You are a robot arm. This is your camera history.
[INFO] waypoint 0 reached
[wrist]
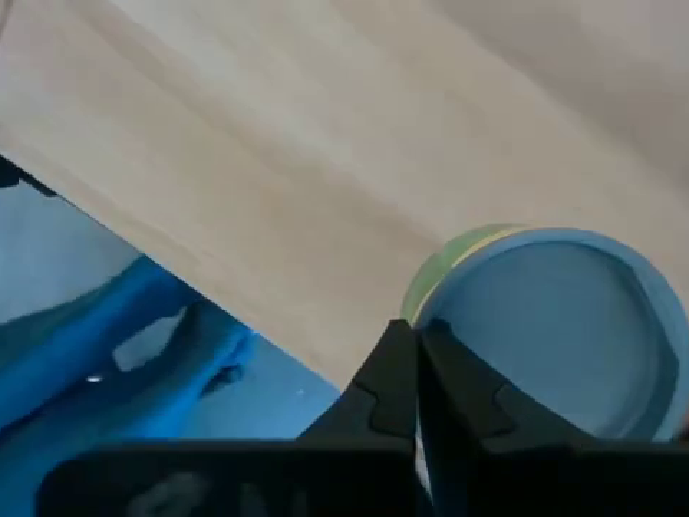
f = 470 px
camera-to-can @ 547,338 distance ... 111 mm.
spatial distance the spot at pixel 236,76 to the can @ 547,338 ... 200 mm.
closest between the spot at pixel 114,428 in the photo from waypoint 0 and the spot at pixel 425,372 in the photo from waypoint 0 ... The spot at pixel 425,372 in the photo from waypoint 0.
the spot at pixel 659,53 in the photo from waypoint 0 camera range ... 232 mm.
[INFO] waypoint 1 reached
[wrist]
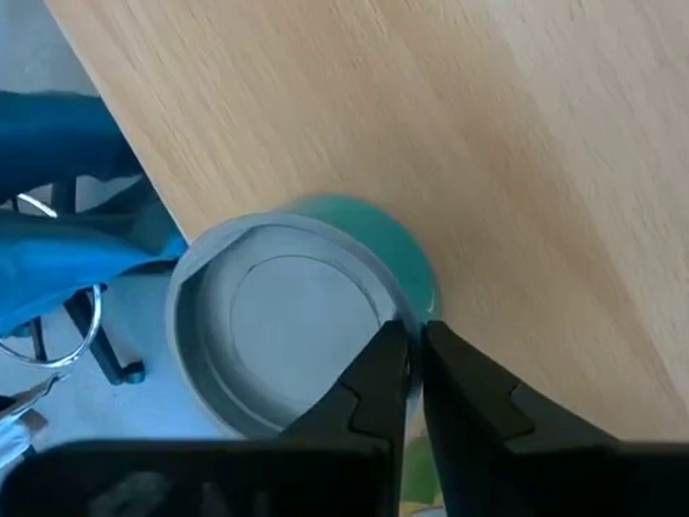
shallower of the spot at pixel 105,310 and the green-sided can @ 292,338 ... The green-sided can @ 292,338.
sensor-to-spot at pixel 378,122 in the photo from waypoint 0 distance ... 230 mm.
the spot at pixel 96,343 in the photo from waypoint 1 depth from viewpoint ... 1304 mm.
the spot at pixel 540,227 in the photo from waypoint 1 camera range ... 116 mm.
